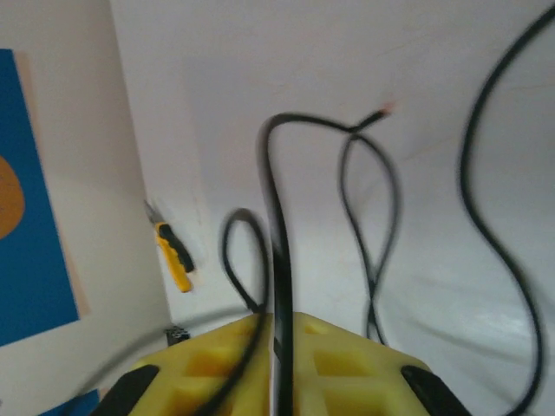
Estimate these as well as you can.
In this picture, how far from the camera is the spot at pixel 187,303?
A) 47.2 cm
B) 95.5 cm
A

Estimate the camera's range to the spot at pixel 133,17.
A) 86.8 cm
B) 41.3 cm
B

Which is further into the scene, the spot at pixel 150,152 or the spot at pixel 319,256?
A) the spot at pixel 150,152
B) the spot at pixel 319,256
A

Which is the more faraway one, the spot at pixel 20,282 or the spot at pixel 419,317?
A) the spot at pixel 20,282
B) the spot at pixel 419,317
A

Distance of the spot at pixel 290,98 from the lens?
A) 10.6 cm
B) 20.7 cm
B

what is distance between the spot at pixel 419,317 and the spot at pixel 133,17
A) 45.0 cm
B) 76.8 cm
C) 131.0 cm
A

